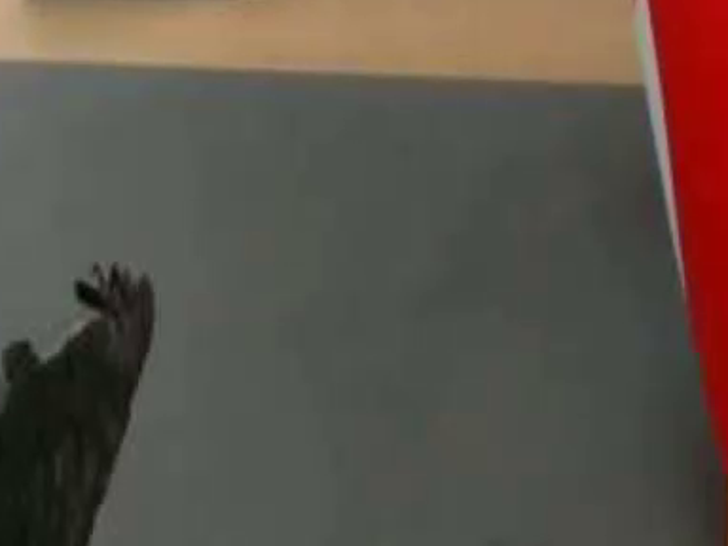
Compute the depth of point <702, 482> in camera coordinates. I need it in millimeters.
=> Around 265 millimeters
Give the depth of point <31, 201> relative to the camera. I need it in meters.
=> Around 0.465 meters
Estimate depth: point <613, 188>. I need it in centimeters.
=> Around 42.2 centimeters
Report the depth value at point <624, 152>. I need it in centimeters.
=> Around 45.2 centimeters
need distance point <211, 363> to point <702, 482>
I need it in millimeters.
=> Around 174 millimeters
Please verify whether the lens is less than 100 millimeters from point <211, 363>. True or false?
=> False
